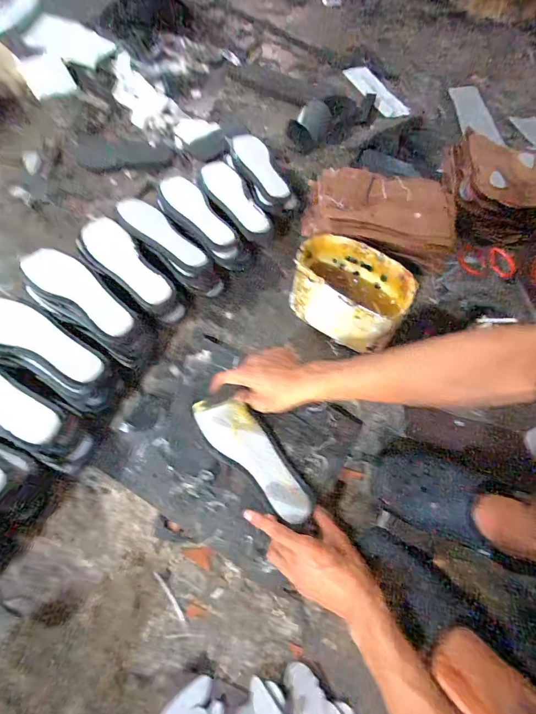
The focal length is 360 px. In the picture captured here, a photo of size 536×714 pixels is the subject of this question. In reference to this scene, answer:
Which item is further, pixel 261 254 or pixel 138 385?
pixel 261 254

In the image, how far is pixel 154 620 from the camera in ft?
1.485

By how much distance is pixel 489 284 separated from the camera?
71.5 cm

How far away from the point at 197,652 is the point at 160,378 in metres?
0.379

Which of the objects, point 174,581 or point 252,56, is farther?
point 252,56

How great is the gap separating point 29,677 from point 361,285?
0.717m

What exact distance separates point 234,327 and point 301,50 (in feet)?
3.850

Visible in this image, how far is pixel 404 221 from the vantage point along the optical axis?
70.1cm

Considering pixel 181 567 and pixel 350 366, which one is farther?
pixel 181 567

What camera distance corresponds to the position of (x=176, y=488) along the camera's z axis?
0.516 meters

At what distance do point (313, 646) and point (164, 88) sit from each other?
1367mm

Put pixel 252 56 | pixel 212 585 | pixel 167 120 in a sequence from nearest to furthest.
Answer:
pixel 212 585 → pixel 167 120 → pixel 252 56

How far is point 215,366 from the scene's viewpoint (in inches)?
24.33

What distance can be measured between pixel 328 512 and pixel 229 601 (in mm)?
173

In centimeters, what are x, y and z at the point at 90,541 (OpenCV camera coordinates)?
(-24.8, 25.7, 49.8)

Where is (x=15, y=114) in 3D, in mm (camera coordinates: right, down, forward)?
(-662, -636, 933)

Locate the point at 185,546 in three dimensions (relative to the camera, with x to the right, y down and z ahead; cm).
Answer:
(-11.5, 26.3, 49.5)

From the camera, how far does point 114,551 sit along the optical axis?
0.491m

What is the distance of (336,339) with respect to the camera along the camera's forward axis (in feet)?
2.057

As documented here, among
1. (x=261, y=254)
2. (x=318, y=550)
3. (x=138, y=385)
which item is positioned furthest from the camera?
(x=261, y=254)

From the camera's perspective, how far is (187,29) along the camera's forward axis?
1138mm

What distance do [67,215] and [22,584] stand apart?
707 millimetres

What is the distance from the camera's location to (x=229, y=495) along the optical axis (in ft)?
1.687
